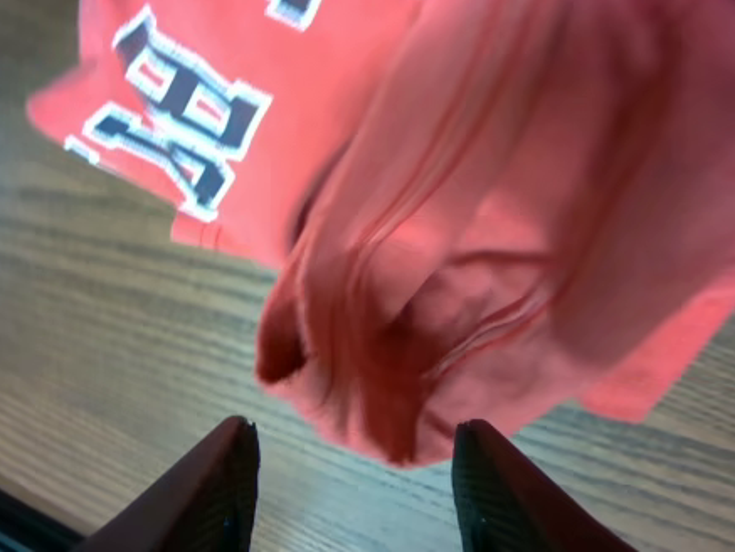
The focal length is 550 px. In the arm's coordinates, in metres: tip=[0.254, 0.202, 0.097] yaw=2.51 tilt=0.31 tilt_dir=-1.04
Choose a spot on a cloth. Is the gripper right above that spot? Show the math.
Cloth: pixel (483, 281)
Spot straight below the gripper: (420, 300)
Gap right in the image: about 0.017 m
Gap up in the image: about 0.007 m
Image right, in the arm's axes = (cos(yaw), sin(yaw)) = (cos(2.51), sin(2.51)) = (-0.807, 0.590)
Image up, in the arm's axes = (-sin(yaw), cos(yaw)) = (-0.590, -0.807)
Move = gap right * image right + gap up * image up = 0.017 * (-0.807, 0.590) + 0.007 * (-0.590, -0.807) = (-0.018, 0.004) m
Target = tip + move = (0.254, 0.202) + (-0.018, 0.004) = (0.236, 0.206) m
Length of the move = sqrt((-0.018)^2 + 0.004^2) = 0.018 m
Lined up (within 0.02 m)? 0.018 < 0.02, so yes
